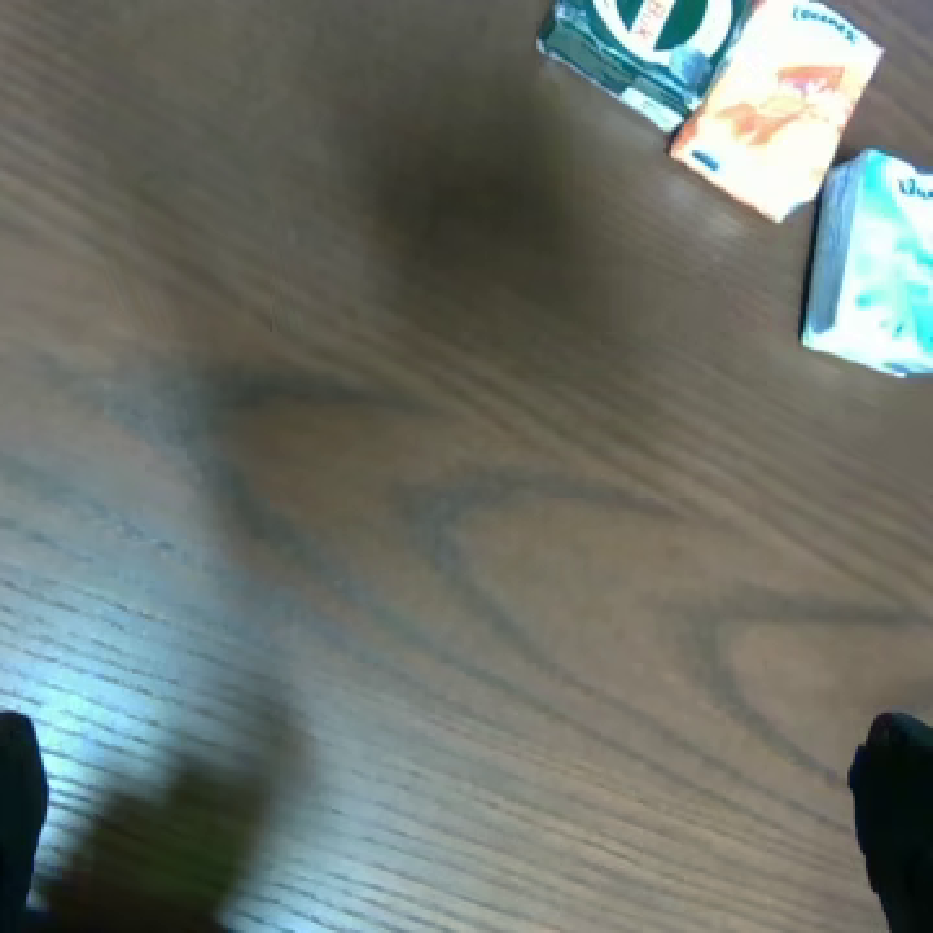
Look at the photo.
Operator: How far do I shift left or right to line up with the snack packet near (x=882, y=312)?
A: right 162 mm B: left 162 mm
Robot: A
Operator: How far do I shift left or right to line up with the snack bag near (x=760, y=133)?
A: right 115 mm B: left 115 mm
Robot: A
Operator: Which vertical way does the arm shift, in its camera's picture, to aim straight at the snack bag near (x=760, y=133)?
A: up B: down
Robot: A
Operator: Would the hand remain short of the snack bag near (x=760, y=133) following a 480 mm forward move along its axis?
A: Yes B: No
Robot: B
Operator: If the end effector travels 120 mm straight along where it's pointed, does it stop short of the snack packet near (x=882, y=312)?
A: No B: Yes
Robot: B
